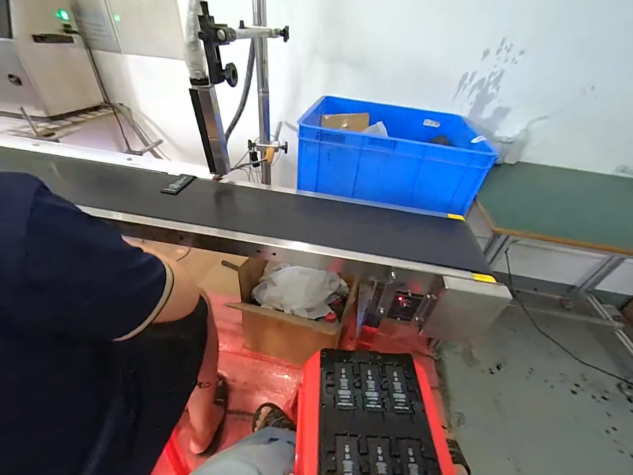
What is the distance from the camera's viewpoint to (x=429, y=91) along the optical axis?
44.77 inches

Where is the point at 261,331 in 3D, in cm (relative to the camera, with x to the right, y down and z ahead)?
(-21.8, 37.5, 106.5)

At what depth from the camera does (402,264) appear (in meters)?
0.555

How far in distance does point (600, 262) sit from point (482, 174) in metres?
1.044

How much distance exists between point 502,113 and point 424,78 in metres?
0.343

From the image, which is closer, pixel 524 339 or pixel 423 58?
pixel 423 58

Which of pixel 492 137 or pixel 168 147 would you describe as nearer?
pixel 492 137

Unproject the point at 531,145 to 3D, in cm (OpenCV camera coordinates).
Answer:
(155.0, -66.6, 192.8)

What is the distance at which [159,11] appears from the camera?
117.6 cm

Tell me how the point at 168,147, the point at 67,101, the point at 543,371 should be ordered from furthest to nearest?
1. the point at 168,147
2. the point at 543,371
3. the point at 67,101

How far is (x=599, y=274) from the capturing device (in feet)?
4.394

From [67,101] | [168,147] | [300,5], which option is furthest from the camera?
[168,147]

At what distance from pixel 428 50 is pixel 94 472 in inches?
56.91

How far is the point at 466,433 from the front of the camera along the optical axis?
0.981 m

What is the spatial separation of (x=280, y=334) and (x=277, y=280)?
8.64 inches

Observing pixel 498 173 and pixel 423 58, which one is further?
pixel 498 173

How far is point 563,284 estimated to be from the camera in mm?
1452

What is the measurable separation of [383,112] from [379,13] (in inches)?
13.63

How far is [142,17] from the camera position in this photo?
1.162m

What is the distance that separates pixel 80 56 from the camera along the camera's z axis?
3.611 feet

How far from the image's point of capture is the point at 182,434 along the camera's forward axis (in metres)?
0.896

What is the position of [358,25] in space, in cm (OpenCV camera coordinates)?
(16.3, -82.8, 104.3)

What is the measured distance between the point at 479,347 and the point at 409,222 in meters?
0.820
